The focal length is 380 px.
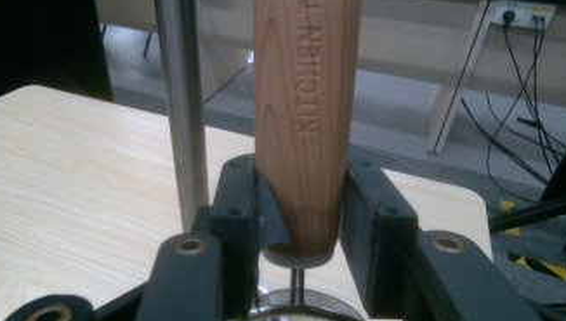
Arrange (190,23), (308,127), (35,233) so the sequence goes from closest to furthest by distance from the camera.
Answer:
(308,127)
(190,23)
(35,233)

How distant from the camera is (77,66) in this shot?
137.9 cm

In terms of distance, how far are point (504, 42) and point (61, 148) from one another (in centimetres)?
145.8

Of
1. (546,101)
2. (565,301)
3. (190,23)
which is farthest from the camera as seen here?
(546,101)

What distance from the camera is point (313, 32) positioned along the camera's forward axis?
8.2cm

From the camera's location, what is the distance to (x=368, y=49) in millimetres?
1524

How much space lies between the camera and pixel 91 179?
1.551 ft

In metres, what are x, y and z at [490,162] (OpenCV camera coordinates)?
(0.921, 0.007, 1.729)

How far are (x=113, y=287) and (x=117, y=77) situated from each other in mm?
2061

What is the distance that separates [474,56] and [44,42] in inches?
61.38

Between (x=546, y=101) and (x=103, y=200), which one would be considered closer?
(x=103, y=200)

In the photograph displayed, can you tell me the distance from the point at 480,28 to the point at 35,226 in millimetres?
1474

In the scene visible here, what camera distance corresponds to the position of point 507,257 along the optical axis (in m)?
1.282

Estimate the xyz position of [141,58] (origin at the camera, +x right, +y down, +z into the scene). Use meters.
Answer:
(-0.910, -0.659, 2.368)

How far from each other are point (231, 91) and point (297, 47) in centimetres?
204.8

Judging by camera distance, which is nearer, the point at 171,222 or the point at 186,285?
the point at 186,285

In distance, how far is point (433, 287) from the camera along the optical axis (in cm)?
6.5

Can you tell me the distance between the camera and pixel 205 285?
0.196 feet

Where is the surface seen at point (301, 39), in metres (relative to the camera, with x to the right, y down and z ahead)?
(0.004, -0.027, 0.083)

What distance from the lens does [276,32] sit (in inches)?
3.29

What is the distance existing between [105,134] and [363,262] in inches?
21.77

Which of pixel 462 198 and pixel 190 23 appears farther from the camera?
pixel 462 198

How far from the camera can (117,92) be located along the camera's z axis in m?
2.000
